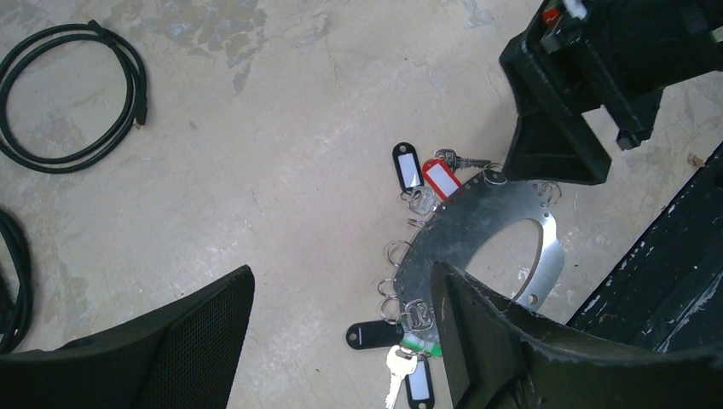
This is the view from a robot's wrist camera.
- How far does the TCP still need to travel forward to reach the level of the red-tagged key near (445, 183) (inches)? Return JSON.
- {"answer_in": 6.2}
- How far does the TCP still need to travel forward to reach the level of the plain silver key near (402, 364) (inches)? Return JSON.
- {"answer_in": 1.0}
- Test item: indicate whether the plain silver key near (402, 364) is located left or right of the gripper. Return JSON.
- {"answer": "right"}
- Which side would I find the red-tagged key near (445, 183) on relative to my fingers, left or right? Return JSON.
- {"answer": "right"}
